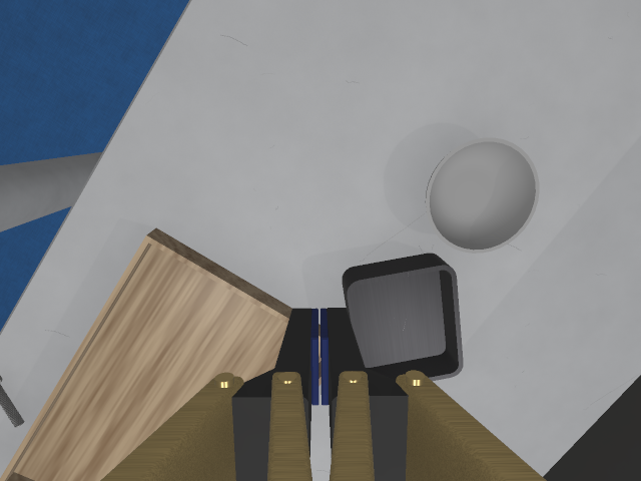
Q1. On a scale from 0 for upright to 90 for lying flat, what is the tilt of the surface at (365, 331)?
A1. 90°

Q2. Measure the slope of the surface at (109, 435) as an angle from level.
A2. 0°

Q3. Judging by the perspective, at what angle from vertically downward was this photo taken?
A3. 16°

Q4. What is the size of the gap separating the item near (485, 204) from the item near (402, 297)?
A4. 0.5 inches

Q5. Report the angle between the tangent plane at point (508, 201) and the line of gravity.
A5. 48°

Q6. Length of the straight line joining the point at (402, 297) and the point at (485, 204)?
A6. 4.1 inches

